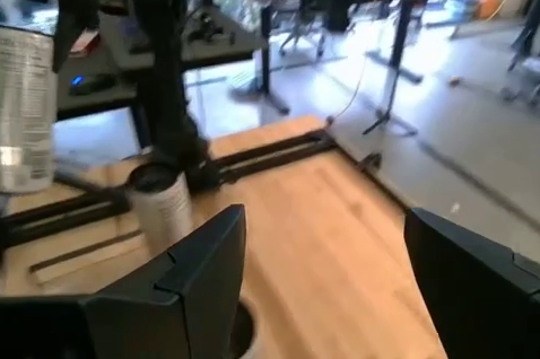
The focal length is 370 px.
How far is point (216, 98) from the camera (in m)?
3.039
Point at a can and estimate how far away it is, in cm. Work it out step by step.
Location: (156, 186)
Edge pixels: (136, 214), (188, 194)
Size in the image = sqrt((188 - 136)**2 + (214 - 194)**2) = 56 px
Real size ~ 5.7 cm
Distance = focal length * real size / size in the image = 370 * 5.7 / 56 = 37.7 cm
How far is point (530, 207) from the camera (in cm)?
214.9
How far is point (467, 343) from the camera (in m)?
0.076
